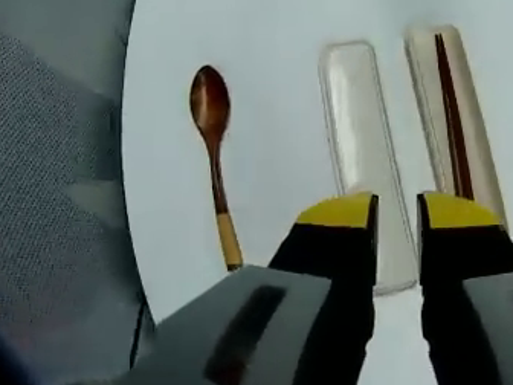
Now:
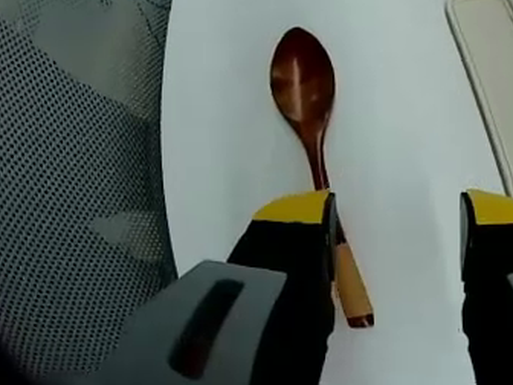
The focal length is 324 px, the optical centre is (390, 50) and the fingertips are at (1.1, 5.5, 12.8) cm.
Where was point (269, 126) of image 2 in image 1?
[189, 130]
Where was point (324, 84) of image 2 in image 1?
[221, 113]
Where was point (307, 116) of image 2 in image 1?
[209, 132]
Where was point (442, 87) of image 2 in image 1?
[303, 119]
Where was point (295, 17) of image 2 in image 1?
[210, 52]
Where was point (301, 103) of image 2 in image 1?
[206, 121]
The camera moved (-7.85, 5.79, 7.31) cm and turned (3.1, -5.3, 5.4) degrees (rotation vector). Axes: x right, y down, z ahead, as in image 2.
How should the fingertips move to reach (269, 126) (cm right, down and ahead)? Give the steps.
Same point in image 1: (189, 130)
Lens distortion: too large to triangulate
Depth by eye: about 18.7 cm
Right of the camera: about -7.5 cm
Down from the camera: about 4.7 cm
From the fingertips = (right, down, depth) - fingertips = (-7.5, 4.7, 18.7) - (1.1, 5.5, 12.8) = (-8.6, -0.8, 5.9) cm
Would the fingertips close on that exact spot? no
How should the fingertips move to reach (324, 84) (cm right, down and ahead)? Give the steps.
Same point in image 1: (221, 113)
Lens distortion: too large to triangulate
Depth by eye: about 19.3 cm
Right of the camera = (x - centre x) * depth / focal length = (324 - 390) * 19.3 / 324 = -3.9 cm
Down from the camera = (y - centre y) * depth / focal length = (84 - 50) * 19.3 / 324 = 2.0 cm
From the fingertips = (right, down, depth) - fingertips = (-3.9, 2.0, 19.3) - (1.1, 5.5, 12.8) = (-5.0, -3.5, 6.5) cm
Would the fingertips close on that exact spot? no
